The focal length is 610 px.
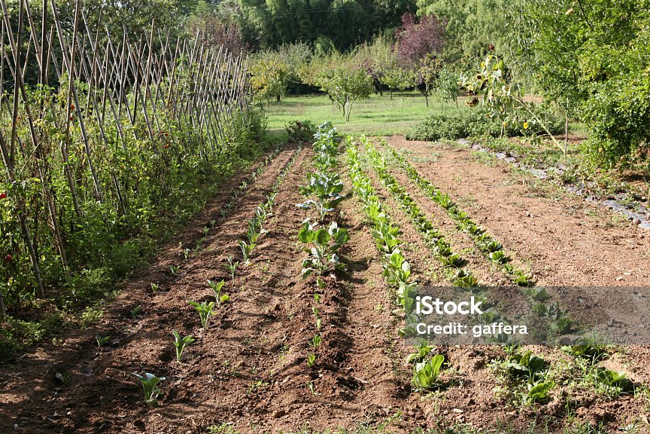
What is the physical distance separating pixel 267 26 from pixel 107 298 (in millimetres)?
51548

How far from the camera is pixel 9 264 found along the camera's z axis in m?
4.96

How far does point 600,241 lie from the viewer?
7042 mm

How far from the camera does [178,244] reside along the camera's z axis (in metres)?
7.50

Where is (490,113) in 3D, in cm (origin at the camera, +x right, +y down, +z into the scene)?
(378, -237, 1392)

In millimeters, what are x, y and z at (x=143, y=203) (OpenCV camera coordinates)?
(-2396, -182, 8024)

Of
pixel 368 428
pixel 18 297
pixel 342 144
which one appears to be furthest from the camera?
pixel 342 144

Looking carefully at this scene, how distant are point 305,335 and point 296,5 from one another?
2069 inches

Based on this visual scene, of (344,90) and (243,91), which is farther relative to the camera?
(344,90)

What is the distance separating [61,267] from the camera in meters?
5.87

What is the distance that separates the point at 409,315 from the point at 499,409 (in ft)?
4.28

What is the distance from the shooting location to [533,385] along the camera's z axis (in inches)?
150

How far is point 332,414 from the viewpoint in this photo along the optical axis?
12.4 feet

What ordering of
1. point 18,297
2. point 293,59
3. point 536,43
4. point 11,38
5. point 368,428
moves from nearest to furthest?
point 368,428 → point 18,297 → point 11,38 → point 536,43 → point 293,59

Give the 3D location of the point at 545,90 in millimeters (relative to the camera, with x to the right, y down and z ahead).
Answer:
(4619, -2642, 12753)

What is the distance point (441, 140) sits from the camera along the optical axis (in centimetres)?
1748

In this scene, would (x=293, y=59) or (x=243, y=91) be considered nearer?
(x=243, y=91)

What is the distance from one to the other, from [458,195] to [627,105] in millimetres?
2756

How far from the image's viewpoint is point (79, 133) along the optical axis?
7.72 m

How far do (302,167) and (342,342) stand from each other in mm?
8991

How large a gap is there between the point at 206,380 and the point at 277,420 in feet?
2.36

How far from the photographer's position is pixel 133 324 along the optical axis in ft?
16.9

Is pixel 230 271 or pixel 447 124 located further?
pixel 447 124
